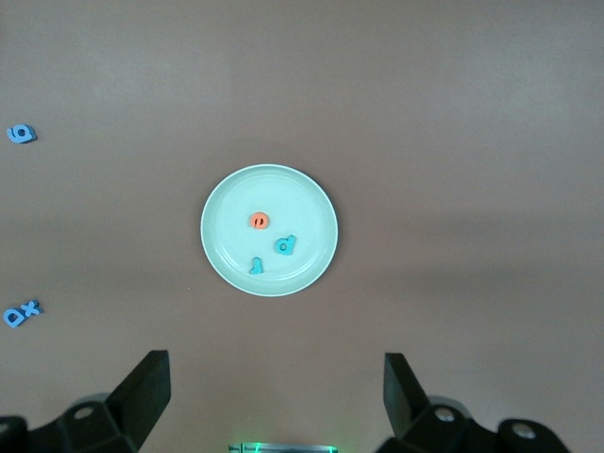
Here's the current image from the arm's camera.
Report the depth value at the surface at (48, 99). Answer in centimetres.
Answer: 51.9cm.
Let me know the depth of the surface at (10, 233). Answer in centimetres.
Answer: 57.1cm.
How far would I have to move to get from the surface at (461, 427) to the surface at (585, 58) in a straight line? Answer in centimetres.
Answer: 57.9cm.
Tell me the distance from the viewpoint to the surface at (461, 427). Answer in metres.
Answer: 0.099m.
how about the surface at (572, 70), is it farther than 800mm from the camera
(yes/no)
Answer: No.
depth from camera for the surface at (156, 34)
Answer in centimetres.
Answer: 49.3cm.
